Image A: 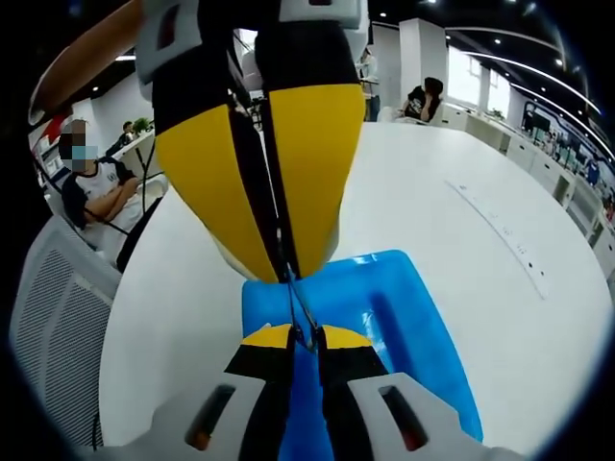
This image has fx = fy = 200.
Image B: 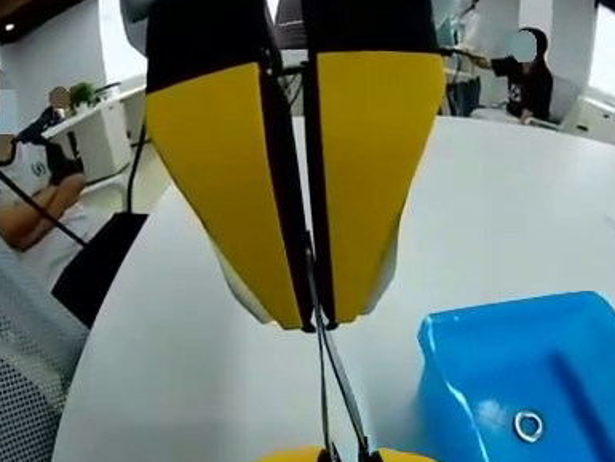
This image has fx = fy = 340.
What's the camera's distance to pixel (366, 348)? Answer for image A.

Along the camera's viewing axis, pixel (366, 348) is 0.076 m out.

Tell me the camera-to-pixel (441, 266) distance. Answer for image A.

In camera coordinates, pixel (441, 266) has a depth of 0.188 m.

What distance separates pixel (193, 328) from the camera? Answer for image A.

The z-distance from the camera to pixel (193, 328) is 0.157 m.

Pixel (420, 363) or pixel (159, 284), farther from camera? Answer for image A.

Of pixel (420, 363) and pixel (159, 284), the camera is farther from pixel (159, 284).

